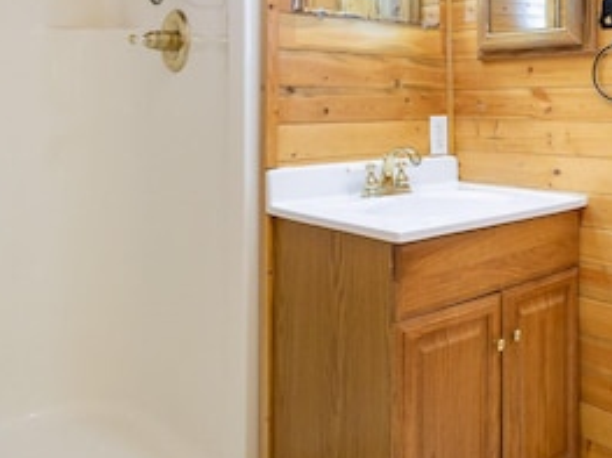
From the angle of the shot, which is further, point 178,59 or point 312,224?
point 178,59

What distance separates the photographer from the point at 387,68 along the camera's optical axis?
1.83m

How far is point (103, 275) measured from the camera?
96.1 inches

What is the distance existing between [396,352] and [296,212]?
1.43ft

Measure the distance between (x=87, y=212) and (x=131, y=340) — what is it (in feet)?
1.51

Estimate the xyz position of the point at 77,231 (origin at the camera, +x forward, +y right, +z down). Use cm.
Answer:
(245, -73, -1)

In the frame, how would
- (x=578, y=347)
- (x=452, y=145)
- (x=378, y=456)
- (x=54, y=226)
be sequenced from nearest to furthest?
(x=378, y=456)
(x=578, y=347)
(x=452, y=145)
(x=54, y=226)

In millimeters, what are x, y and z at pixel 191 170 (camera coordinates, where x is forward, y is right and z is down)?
(1969, -301, -171)

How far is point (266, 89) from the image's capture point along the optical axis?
167cm

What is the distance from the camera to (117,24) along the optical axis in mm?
2390

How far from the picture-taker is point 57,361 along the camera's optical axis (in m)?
2.47

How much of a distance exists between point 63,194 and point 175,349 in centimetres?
70

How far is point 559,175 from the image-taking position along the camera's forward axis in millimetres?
1672

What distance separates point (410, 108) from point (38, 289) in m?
1.37

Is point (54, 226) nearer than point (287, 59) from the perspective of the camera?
No

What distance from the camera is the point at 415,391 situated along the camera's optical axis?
4.46ft

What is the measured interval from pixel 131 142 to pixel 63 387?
0.85 metres

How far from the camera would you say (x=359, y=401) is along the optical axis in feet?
4.71

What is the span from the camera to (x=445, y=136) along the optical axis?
1959mm

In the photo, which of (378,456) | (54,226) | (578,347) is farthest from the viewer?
(54,226)

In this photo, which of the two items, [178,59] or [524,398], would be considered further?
[178,59]

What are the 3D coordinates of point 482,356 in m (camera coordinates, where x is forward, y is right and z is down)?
(1.45, 0.40, 0.29)

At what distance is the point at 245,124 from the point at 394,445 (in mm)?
833
